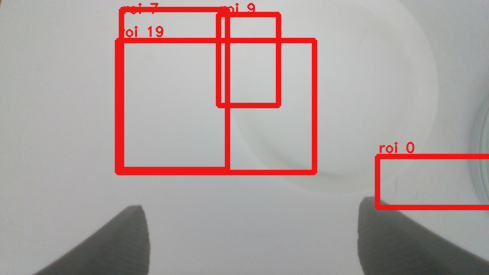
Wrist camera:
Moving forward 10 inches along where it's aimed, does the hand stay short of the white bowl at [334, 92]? no
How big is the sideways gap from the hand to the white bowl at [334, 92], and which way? right 3.0 inches
